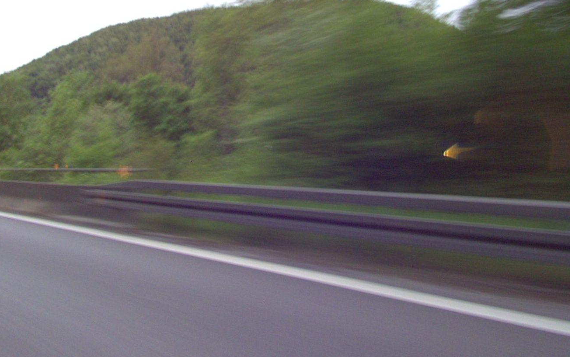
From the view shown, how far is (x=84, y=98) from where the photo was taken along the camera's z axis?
4987 centimetres

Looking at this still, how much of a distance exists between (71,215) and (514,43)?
9742 millimetres

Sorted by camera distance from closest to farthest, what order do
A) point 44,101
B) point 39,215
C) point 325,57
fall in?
point 325,57
point 39,215
point 44,101

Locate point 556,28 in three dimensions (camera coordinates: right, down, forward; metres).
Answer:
(4.88, -2.65, 8.21)

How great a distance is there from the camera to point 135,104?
44.1 meters

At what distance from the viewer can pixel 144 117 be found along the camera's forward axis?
155ft

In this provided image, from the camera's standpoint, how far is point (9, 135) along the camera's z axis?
137ft

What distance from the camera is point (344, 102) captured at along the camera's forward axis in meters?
8.90

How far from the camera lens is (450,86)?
8081 millimetres

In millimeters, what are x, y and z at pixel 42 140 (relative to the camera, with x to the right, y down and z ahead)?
(-22998, -3426, 39219)

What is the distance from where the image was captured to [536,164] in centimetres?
786

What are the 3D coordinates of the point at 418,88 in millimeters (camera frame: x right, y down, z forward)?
(2420, -1606, 8138)

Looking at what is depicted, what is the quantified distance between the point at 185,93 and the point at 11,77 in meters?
22.7

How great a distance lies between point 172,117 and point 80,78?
1326cm

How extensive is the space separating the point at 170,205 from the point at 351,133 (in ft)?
12.8

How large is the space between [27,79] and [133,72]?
14666mm

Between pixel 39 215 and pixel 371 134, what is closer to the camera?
pixel 371 134

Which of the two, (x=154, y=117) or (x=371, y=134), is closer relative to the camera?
(x=371, y=134)

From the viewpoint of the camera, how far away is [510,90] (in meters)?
7.98

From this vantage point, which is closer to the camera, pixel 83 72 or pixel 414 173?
pixel 414 173

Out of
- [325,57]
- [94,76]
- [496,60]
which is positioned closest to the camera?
[496,60]

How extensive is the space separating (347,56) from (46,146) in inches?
1580

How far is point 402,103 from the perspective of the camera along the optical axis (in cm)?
898
